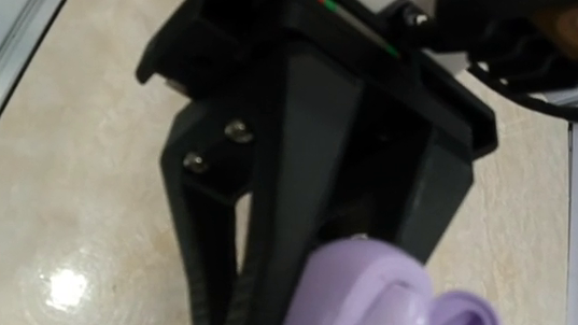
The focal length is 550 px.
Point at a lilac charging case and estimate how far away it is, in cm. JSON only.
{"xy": [365, 319], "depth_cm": 9.8}
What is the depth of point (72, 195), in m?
0.322
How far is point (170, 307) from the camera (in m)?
0.342
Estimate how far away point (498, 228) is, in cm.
61.7
